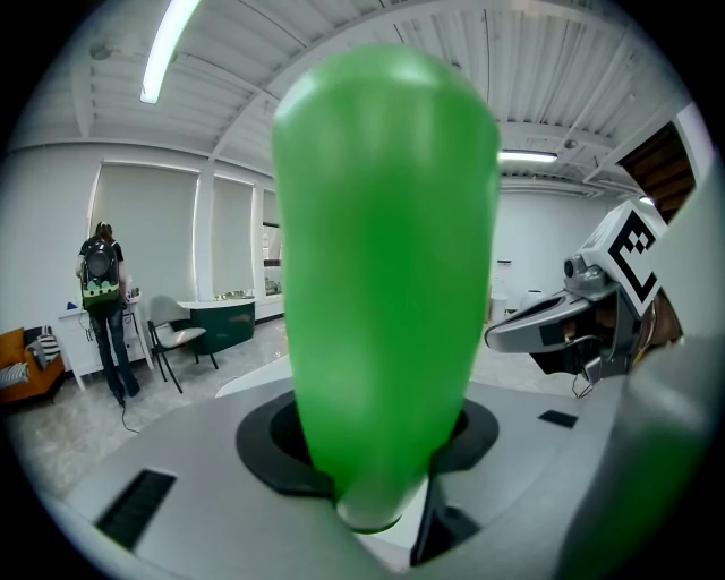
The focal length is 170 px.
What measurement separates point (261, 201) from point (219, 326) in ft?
7.409

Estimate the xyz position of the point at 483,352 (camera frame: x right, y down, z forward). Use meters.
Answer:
(1.314, 0.700, 1.590)

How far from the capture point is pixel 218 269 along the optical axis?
2.172 meters

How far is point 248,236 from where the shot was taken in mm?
2582

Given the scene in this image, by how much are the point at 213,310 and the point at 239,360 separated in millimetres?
615

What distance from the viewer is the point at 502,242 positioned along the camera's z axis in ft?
8.969

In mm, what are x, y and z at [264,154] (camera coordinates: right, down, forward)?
(-1598, -2187, 2125)

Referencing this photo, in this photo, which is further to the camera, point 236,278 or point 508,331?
point 236,278

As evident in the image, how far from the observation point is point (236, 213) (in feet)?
7.618

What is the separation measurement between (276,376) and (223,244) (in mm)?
2703

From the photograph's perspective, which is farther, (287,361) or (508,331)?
(287,361)

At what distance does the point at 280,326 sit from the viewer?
8.568ft

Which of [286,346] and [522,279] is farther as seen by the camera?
[522,279]

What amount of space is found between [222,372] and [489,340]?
6.581 ft

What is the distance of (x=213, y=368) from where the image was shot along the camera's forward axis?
1300 mm

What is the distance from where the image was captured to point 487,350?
1.622 meters

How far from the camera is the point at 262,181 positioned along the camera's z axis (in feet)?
8.385
